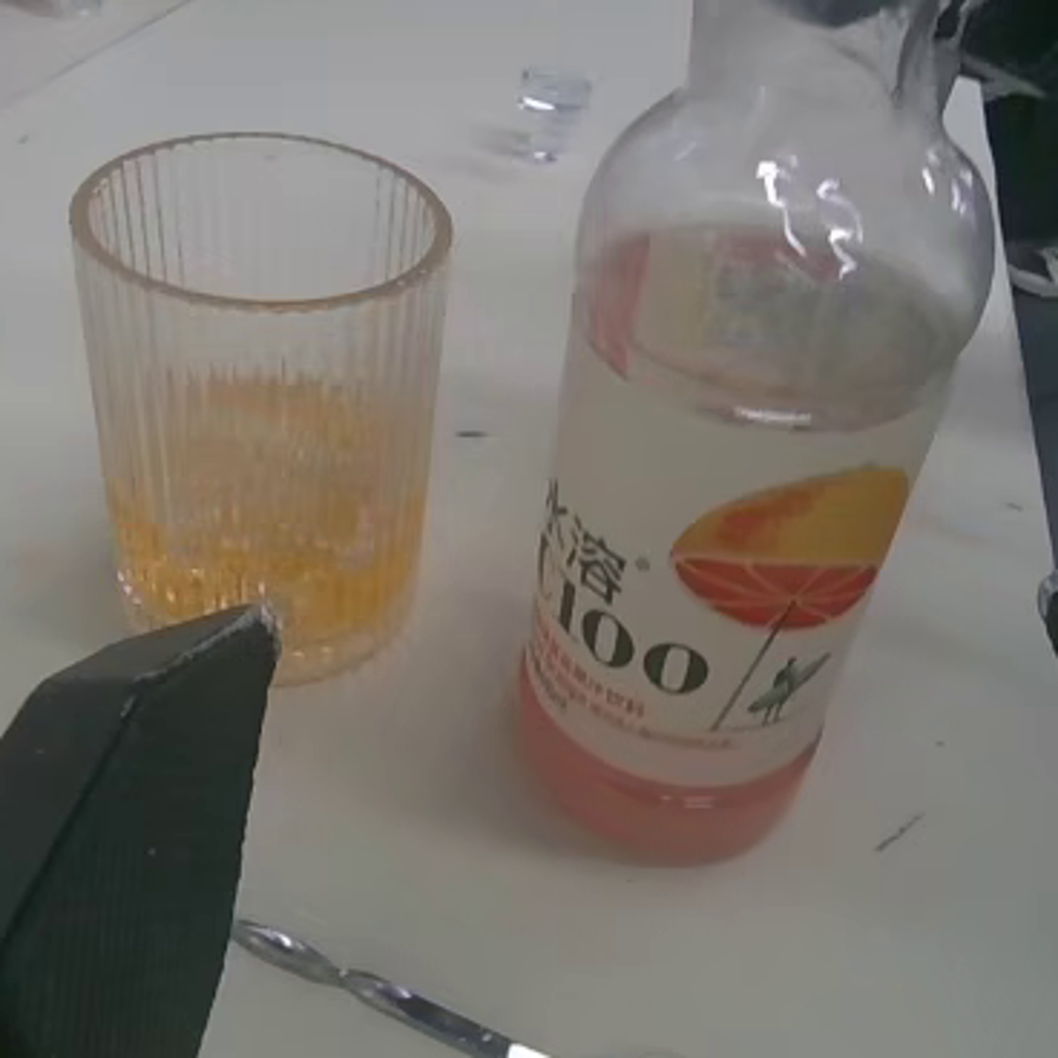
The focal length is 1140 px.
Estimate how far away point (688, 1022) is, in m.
0.196
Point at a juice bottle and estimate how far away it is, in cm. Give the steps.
Location: (783, 237)
Edges: (574, 313), (953, 363)
Apparent span = √((953 - 574)² + (363 - 313)²) = 382 px
True span ≈ 5.8 cm
Distance = focal length × true span / apparent span = 1140 × 5.8 / 382 = 17.3 cm
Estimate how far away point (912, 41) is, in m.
0.149
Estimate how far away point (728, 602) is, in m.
0.184
